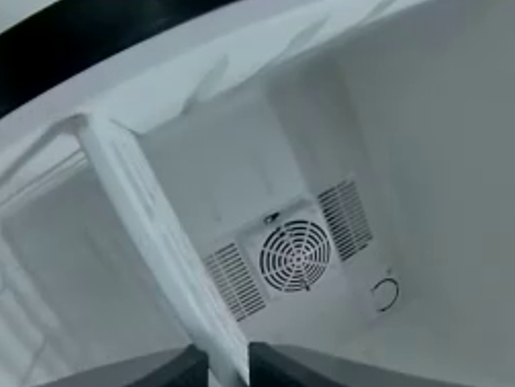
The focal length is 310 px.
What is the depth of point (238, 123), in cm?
28.3
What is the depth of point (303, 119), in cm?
29.4
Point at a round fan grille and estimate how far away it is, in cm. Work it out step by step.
Location: (289, 254)
Edges: (267, 284), (322, 229)
Size in the image = sqrt((322 - 267)**2 + (284 - 229)**2) = 78 px
Real size ~ 8.3 cm
Distance from the camera = focal length * real size / size in the image = 310 * 8.3 / 78 = 33.0 cm
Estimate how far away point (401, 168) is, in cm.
28.0
